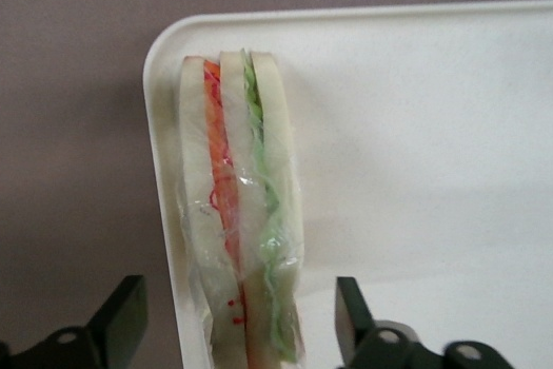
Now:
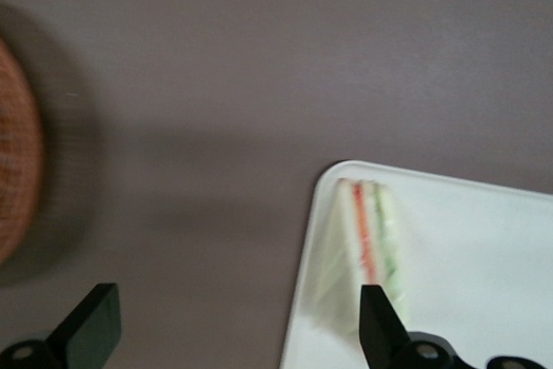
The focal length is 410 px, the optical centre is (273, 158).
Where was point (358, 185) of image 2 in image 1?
[216, 61]
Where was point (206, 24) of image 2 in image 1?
out of view
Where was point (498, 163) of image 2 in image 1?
out of view
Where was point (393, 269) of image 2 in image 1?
[278, 204]
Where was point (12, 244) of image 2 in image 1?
out of view
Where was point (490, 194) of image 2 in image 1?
[468, 25]
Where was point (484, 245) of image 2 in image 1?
[471, 124]
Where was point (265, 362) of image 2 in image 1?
[164, 368]
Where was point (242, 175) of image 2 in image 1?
[26, 91]
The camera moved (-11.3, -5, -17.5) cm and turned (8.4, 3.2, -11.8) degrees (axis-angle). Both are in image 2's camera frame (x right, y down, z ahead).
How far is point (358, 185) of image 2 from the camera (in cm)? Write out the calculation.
Same point in image 1: (216, 61)
Lens distortion: small
Corrected for the turn = (216, 61) rotated by (-8.4, -3.2, 11.8) degrees = (209, 110)
Parallax in x = 209 - 358 = -149 px
Pixels from centre = 209 - 273 = -64 px
Depth = (focal length * move right - pixels from centre * move ahead) / parallax = (410 * (-11.3) - (-64) * (-17.5)) / (-149) = (-4633 - 1120) / (-149) = -5753 / (-149) = 38.6 cm
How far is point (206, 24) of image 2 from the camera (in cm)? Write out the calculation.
Same point in image 1: out of view, so can't triangulate
Depth: about 37.9 cm
